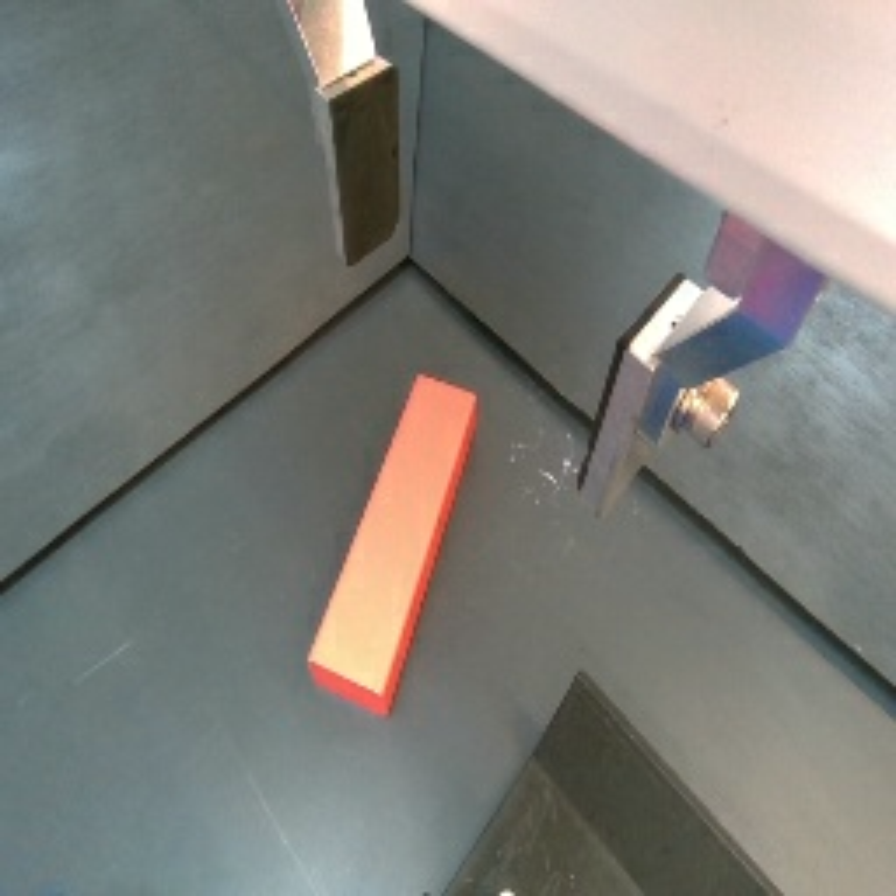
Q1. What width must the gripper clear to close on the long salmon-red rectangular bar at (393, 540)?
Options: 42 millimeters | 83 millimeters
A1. 42 millimeters

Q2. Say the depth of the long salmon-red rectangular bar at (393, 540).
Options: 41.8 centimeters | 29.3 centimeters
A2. 29.3 centimeters

